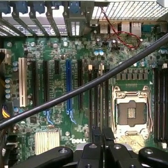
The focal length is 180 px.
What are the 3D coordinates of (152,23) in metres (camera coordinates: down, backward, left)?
(-0.107, -0.317, -0.122)

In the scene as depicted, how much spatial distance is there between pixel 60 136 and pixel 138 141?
148 mm

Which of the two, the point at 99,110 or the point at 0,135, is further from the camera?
the point at 99,110

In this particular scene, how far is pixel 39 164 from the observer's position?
0.091 m

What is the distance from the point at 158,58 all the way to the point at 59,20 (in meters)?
0.202

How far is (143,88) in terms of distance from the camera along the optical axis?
341 mm

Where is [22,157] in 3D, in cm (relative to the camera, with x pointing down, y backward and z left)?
(13.5, -33.8, 11.3)

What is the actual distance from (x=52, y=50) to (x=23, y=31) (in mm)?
61

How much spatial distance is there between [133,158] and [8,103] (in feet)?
0.939

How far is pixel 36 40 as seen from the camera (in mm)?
332

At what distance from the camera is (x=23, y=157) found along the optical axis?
338mm

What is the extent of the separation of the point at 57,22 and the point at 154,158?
208mm

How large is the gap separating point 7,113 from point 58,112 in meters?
0.088

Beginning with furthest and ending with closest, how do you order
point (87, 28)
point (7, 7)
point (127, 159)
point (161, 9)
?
point (87, 28)
point (161, 9)
point (7, 7)
point (127, 159)

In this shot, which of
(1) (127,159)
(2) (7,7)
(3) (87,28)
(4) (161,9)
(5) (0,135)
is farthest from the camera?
(3) (87,28)

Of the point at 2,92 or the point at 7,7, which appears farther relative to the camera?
the point at 2,92

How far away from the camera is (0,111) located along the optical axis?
1.069ft

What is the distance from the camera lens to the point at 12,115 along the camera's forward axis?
1.081ft

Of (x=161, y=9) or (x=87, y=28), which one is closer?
(x=161, y=9)

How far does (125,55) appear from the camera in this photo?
13.30 inches

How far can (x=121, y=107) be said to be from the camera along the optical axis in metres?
0.339

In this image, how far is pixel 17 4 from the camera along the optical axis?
204 mm

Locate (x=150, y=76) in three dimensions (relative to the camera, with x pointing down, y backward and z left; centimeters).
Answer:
(-1.4, -34.1, -12.6)
